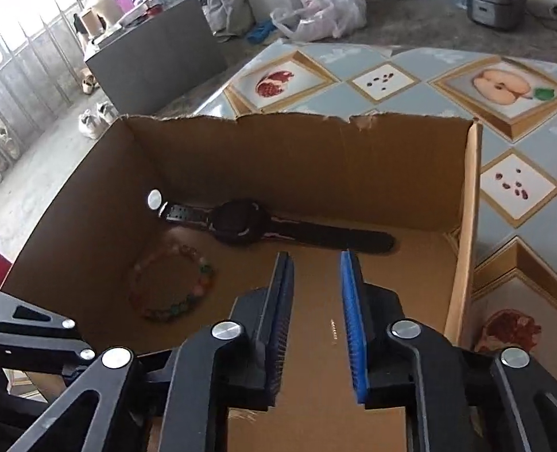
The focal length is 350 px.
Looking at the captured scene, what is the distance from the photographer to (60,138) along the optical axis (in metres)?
1.76

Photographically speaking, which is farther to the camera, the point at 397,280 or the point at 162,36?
the point at 162,36

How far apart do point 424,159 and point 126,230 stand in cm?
27.2

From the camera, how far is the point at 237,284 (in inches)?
11.24

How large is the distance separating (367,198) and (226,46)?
67.33 inches

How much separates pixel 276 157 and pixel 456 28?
1.43 meters

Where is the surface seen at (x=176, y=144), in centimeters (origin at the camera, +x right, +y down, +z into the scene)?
(-9.0, -6.8, 28.9)

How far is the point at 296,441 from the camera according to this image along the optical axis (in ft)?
0.66

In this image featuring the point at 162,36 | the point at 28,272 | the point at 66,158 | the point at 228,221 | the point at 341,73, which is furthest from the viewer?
the point at 66,158

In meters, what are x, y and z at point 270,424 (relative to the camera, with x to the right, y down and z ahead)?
(-0.009, 0.136, 0.214)

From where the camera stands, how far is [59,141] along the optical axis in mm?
1740

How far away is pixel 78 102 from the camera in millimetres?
1976

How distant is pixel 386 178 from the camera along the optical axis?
0.734 ft

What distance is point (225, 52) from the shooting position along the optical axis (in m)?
1.61

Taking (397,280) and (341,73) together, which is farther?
(341,73)

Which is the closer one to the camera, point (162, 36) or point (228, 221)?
point (228, 221)

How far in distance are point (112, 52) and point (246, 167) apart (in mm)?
1315

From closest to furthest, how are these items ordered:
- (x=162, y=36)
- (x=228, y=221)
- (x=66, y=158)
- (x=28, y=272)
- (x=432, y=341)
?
(x=432, y=341), (x=28, y=272), (x=228, y=221), (x=162, y=36), (x=66, y=158)

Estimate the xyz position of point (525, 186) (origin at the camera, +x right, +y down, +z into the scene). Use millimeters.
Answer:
(206, -28, 242)

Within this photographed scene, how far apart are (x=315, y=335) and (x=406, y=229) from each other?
10.7 cm

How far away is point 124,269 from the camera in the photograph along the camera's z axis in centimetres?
32.4

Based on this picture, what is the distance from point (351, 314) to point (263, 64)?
1.574 feet

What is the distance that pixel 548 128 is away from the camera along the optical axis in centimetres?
26.1
